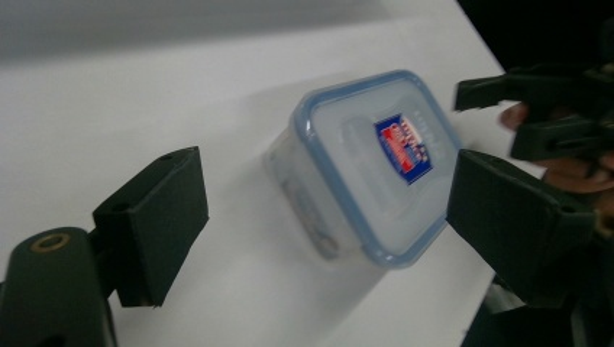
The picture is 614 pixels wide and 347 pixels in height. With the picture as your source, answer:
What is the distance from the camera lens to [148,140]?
148mm

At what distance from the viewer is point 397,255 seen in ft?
0.456

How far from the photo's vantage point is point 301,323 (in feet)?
0.510

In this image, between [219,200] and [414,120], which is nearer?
[219,200]

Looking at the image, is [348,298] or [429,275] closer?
[348,298]

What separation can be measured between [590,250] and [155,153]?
0.516 ft

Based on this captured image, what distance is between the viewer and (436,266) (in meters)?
0.228

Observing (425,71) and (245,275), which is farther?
(425,71)

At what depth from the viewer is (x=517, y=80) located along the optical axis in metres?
0.245

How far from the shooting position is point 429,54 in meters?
0.360

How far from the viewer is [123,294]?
0.070 metres

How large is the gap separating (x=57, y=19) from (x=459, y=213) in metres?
0.191

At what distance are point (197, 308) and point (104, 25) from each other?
14.6 cm

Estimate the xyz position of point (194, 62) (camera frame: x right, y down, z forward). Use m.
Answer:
(-0.064, -0.063, 0.179)

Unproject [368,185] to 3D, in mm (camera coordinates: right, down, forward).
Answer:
(28, 6, 146)

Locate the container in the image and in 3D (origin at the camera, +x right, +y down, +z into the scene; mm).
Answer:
(362, 145), at (27, -14, 153)

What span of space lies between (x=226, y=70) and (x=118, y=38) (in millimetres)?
57

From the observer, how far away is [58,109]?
132 mm
